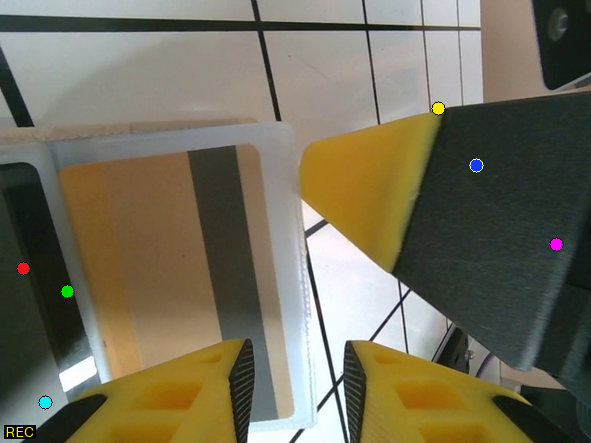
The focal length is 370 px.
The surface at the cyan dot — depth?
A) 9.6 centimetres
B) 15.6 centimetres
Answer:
A
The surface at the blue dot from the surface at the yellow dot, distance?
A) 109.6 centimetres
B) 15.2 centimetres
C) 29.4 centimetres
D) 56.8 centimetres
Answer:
C
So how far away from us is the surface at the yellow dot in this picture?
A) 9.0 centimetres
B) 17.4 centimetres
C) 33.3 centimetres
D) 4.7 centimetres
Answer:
C
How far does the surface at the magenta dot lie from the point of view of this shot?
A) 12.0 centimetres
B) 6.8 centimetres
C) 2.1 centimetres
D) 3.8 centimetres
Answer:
B
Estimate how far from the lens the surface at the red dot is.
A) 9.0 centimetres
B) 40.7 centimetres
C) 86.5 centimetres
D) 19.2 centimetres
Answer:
A
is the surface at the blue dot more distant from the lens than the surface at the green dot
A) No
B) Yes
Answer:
A
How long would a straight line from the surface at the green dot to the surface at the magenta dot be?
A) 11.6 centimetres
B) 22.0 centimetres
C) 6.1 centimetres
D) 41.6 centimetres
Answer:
A
